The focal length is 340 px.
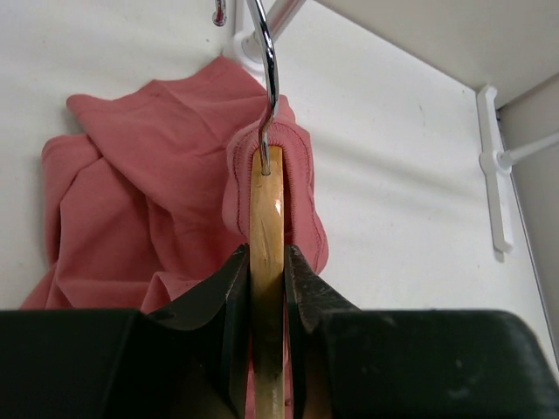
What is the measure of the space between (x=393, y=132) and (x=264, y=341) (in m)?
0.482

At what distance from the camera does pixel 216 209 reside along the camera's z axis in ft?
0.978

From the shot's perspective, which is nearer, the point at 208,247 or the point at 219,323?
the point at 219,323

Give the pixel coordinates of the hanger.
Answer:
[266, 196]

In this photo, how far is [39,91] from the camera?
0.929ft

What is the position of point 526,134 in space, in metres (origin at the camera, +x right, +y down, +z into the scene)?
(0.534, -0.174, 0.738)

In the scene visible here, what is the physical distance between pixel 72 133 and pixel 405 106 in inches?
19.08

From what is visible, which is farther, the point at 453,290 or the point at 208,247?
the point at 453,290

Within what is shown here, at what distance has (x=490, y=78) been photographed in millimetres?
693

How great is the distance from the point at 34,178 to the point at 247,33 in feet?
0.865

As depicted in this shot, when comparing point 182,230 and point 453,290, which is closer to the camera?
point 182,230

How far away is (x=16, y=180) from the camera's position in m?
0.257

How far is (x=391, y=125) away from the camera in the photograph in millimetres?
527

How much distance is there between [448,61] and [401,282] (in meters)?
0.464

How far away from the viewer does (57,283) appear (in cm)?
23.2

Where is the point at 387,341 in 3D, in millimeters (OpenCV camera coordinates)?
(10, 12, 32)

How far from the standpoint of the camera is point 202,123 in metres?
0.339

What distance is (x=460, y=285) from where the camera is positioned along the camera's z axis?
19.82 inches
